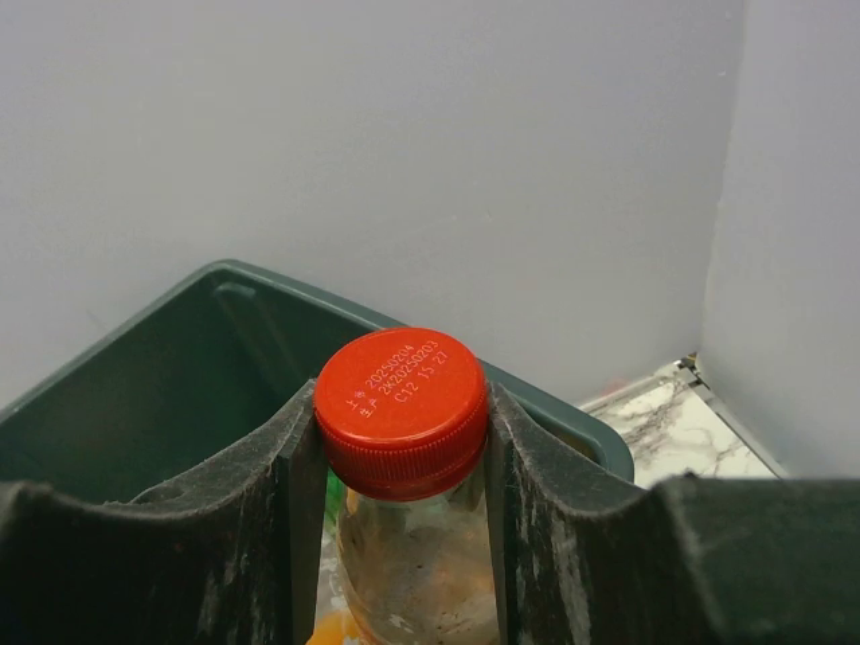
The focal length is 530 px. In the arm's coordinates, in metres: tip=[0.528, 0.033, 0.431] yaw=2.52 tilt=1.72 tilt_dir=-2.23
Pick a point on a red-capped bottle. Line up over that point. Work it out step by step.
Red-capped bottle: at (401, 390)
Spot straight below the gripper: (413, 395)
Offset right in the image ≈ 0.005 m (measured parallel to the ground, though from here the point appears left of the landing spot)
Offset up in the image ≈ -0.020 m
Image right, in the arm's axes = (cos(yaw), sin(yaw)) = (cos(2.52), sin(2.52)) = (-0.813, 0.582)
Image up, in the arm's axes = (-sin(yaw), cos(yaw)) = (-0.582, -0.813)
Move = offset right · image right + offset up · image up = 0.005 · (-0.813, 0.582) + (-0.020) · (-0.582, -0.813) = (0.008, 0.019) m
Goal = tip + move = (0.528, 0.033) + (0.008, 0.019) = (0.536, 0.052) m
Distance to move = √(0.008² + 0.019²) = 0.021 m
Lined up before the move (within 0.02 m)? 0.021 ≥ 0.02, so no
